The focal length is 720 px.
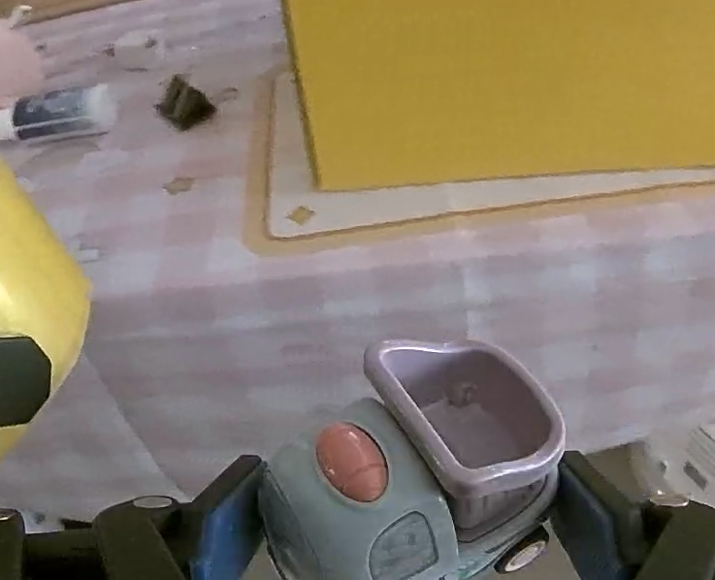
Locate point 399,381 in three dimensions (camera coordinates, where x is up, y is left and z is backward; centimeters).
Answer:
(-1.6, -0.7, -12.4)

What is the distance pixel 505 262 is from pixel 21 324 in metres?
0.238

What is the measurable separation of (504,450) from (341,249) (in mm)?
232

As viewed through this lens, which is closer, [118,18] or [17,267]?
[17,267]

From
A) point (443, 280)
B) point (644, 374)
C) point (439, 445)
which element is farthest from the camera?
point (644, 374)

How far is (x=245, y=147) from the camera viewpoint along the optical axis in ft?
1.382

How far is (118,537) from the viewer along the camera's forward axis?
84 millimetres

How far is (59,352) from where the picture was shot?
14.3 centimetres

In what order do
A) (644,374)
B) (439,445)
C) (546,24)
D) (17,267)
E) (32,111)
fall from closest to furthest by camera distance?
(439,445)
(17,267)
(546,24)
(644,374)
(32,111)

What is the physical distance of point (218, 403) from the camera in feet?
1.284

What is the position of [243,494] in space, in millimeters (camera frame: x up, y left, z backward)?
(-33, 19, -114)

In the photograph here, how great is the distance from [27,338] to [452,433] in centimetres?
8.4

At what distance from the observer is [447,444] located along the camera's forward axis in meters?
0.120

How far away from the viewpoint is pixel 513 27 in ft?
1.003

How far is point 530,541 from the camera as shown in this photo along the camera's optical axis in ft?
0.397

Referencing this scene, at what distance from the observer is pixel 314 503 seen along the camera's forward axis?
0.362ft

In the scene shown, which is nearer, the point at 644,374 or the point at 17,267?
the point at 17,267

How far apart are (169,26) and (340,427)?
1.855 feet

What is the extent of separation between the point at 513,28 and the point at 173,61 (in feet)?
1.052

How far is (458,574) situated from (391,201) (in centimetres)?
26.6

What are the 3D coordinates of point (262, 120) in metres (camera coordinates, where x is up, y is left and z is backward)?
(0.106, 0.060, -0.445)

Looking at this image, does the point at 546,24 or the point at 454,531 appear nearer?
the point at 454,531

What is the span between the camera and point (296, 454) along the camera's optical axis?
0.383ft
